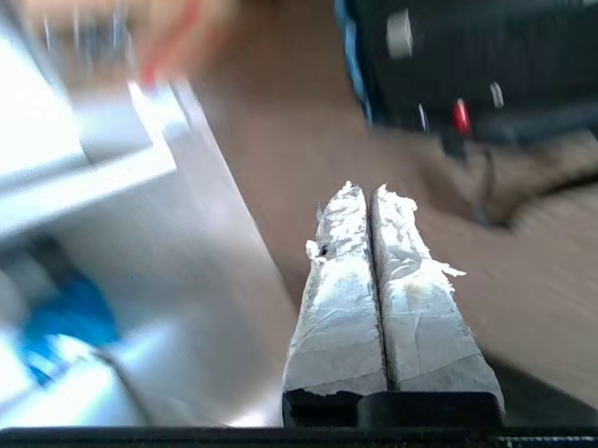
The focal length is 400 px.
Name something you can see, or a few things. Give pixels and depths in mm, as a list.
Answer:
- red latch [461,114]: 385 mm
- case [524,49]: 329 mm

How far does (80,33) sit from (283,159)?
0.371m

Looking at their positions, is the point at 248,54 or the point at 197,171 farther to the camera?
the point at 197,171

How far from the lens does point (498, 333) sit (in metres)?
0.615

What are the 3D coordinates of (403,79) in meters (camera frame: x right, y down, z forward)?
(0.109, -0.150, 0.408)

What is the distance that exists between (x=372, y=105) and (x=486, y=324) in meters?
0.412

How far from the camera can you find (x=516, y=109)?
1.153ft

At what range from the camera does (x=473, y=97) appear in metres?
0.371

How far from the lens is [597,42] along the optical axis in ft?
0.969

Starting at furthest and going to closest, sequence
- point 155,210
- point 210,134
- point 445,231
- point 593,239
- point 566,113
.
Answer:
point 155,210
point 210,134
point 445,231
point 593,239
point 566,113

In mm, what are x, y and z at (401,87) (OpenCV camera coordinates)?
(107, -144, 413)

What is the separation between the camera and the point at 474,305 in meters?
0.624

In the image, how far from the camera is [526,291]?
557 mm

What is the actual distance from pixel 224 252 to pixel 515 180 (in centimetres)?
72.5

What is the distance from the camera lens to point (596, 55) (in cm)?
29.9

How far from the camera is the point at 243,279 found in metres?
1.028

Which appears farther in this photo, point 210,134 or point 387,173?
point 210,134

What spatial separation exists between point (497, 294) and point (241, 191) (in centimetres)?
56.5
